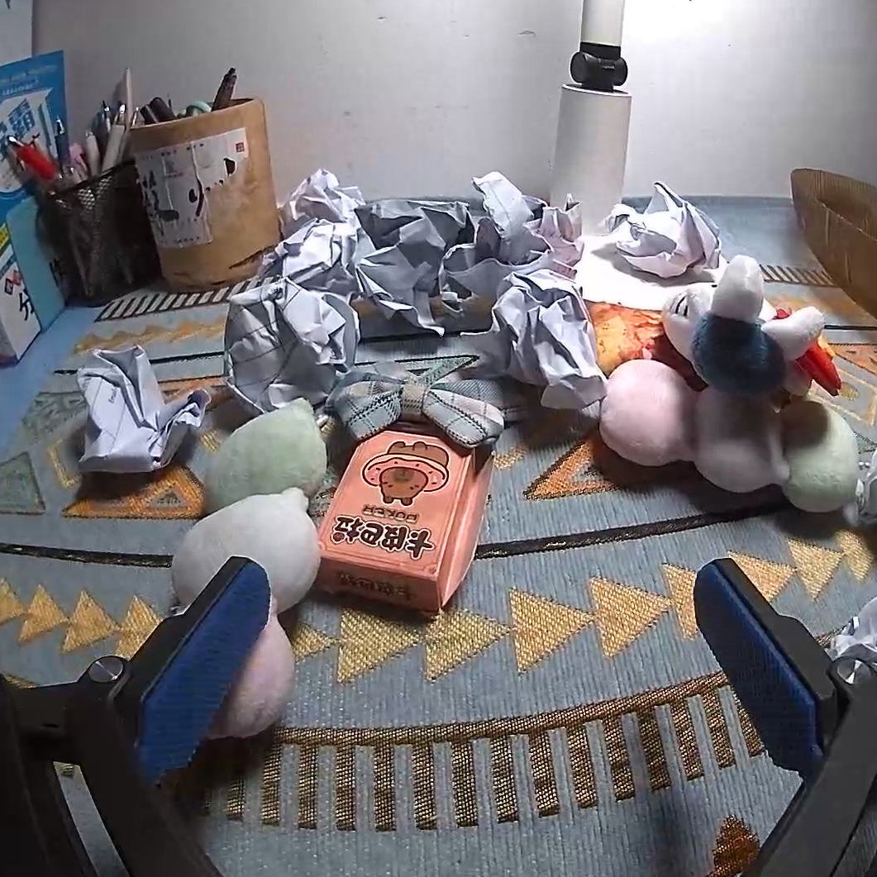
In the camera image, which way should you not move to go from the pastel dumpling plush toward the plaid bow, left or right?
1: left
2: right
1
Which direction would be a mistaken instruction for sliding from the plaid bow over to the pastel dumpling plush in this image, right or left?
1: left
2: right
2
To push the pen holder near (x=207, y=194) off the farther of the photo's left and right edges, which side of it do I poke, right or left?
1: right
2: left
2
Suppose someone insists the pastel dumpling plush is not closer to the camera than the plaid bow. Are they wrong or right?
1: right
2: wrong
2
